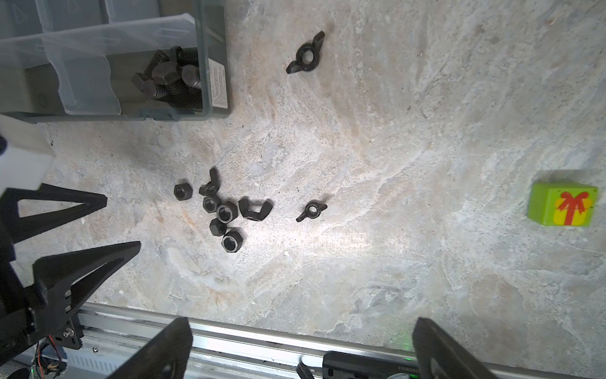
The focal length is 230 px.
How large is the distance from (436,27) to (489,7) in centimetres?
3.6

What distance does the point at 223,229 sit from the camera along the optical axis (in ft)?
0.875

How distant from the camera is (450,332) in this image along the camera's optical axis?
23.6 centimetres

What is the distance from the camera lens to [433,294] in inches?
9.13

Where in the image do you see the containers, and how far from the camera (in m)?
(205, 51), 0.190 m

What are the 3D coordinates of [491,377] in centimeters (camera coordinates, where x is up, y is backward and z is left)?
(-4.8, -6.1, -5.2)

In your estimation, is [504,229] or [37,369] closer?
[504,229]

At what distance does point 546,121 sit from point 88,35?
0.392m

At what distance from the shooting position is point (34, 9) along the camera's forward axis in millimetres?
248

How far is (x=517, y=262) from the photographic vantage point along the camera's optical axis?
0.681 ft

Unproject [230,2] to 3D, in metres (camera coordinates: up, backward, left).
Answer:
(0.165, -0.221, 0.069)

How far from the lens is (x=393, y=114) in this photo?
0.679ft

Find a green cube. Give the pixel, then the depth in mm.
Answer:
(564, 207), 174 mm

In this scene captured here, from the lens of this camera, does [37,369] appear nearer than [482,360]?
No

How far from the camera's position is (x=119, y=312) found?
0.351m

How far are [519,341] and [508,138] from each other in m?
0.187

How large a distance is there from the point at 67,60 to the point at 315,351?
0.392 m

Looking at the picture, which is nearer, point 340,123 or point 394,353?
point 340,123

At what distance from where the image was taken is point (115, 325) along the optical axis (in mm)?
360
